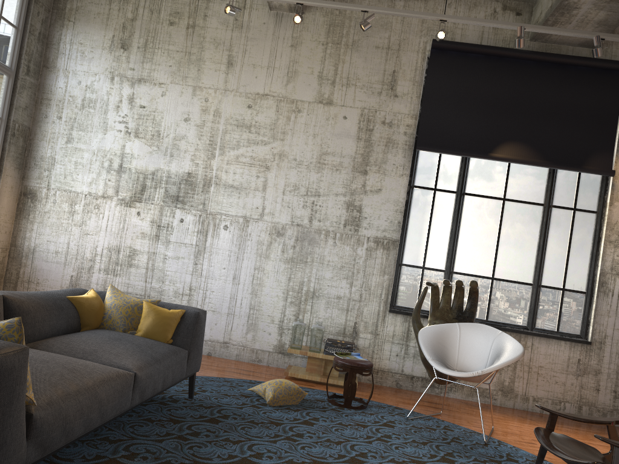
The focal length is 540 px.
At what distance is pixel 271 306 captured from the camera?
699 centimetres

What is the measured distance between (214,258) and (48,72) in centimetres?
347

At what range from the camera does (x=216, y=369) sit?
20.5ft

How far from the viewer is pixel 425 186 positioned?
702 centimetres

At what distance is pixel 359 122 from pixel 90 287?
13.7 feet

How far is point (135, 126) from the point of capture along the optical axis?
23.7ft

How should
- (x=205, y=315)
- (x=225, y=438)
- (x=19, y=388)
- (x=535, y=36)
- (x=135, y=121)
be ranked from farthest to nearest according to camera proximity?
(x=135, y=121)
(x=535, y=36)
(x=205, y=315)
(x=225, y=438)
(x=19, y=388)

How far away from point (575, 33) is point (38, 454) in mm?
6261

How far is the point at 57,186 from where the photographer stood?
727cm

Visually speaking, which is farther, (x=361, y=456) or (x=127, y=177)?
(x=127, y=177)

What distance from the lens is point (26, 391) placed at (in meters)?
2.46

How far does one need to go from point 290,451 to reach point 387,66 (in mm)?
5113

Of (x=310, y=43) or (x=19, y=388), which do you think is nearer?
(x=19, y=388)

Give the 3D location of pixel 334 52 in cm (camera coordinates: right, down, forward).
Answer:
(33, -260, 708)

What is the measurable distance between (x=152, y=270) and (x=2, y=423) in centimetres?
511

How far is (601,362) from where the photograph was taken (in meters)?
6.65

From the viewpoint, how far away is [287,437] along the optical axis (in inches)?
165

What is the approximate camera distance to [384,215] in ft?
22.7

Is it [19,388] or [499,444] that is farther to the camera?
[499,444]

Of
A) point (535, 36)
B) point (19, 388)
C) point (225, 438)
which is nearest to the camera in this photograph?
point (19, 388)

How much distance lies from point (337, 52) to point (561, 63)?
285 cm

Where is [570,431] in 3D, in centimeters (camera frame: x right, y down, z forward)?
(289, 201, 591)

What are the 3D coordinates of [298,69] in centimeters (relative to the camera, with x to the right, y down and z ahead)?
(-15, -238, 711)
